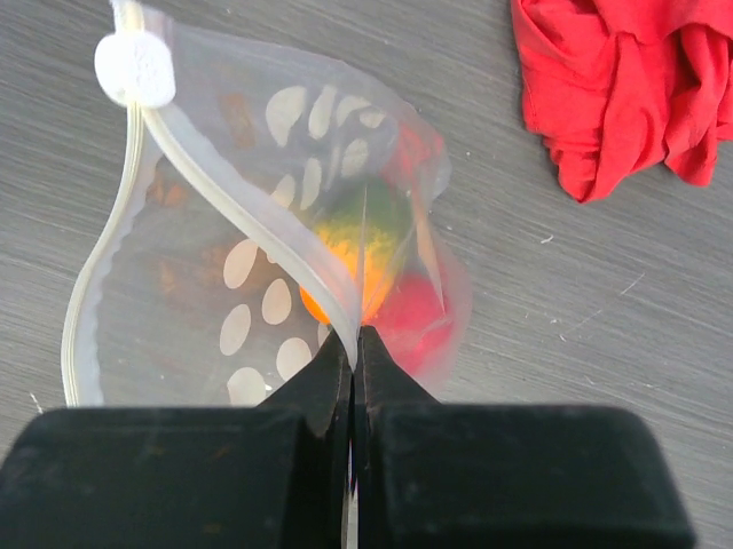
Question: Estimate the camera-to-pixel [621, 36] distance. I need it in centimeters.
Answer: 31.3

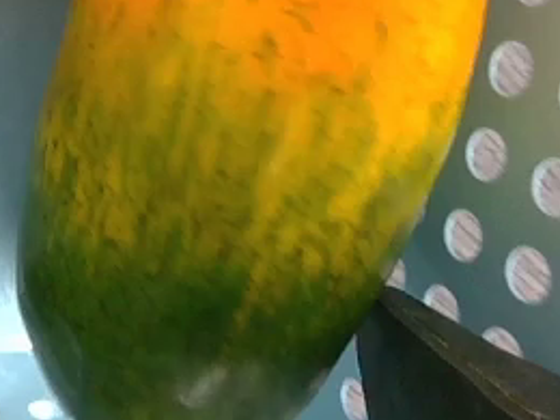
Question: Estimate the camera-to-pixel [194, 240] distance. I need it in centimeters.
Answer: 10.3

